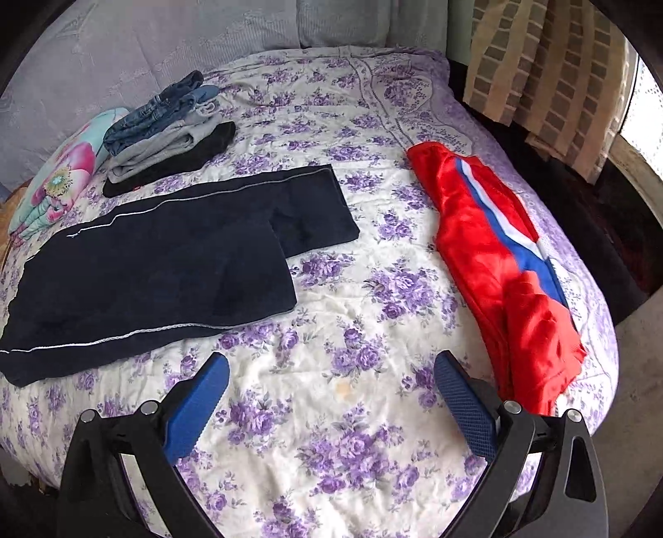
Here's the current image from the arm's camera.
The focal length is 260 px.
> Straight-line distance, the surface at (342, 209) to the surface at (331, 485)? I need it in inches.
Somewhere around 11.5 inches.
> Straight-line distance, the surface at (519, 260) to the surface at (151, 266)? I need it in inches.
Somewhere around 18.2 inches.
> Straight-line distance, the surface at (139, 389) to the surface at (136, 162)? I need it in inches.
Somewhere around 16.9 inches.
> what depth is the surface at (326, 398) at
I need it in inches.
Estimated at 7.5 inches.
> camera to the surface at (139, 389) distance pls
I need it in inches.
7.1 inches or so.
